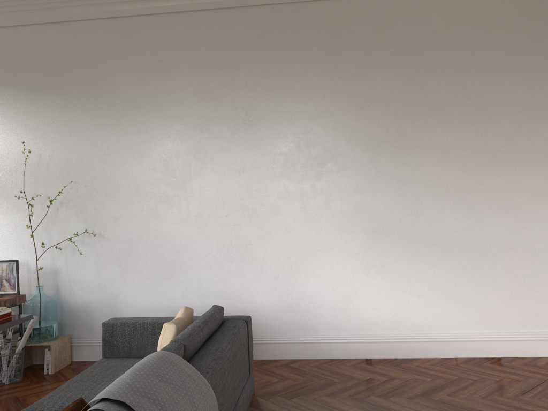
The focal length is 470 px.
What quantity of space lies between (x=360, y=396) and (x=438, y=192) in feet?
7.02

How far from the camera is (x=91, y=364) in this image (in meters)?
4.96

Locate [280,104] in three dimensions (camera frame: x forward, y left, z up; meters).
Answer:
(4.89, -0.07, 1.15)

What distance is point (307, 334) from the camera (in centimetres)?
487

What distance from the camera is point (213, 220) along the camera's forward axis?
16.3ft

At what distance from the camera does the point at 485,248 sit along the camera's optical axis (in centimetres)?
469

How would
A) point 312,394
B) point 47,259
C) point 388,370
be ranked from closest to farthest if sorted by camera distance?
point 312,394, point 388,370, point 47,259

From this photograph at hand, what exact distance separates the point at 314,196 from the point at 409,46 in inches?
70.0

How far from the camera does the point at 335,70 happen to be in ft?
15.9

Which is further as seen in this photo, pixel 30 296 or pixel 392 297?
pixel 30 296

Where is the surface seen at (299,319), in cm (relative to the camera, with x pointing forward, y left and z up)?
(488, -26, -107)

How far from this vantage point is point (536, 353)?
4632 millimetres

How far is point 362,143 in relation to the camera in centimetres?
481

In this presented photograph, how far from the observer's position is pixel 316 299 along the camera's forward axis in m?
4.86

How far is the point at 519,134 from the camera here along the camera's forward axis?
15.3 ft

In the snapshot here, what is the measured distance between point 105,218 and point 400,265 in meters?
3.13

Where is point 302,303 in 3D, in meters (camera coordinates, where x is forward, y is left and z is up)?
(4.87, -0.29, -0.90)

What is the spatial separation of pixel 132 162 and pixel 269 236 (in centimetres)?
166

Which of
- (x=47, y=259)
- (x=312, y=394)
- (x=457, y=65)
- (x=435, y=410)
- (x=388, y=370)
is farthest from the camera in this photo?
(x=47, y=259)

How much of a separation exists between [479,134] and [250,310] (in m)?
2.91

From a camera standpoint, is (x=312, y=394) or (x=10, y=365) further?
(x=10, y=365)

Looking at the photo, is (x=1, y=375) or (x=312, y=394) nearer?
(x=312, y=394)

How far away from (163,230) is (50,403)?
2.34 meters
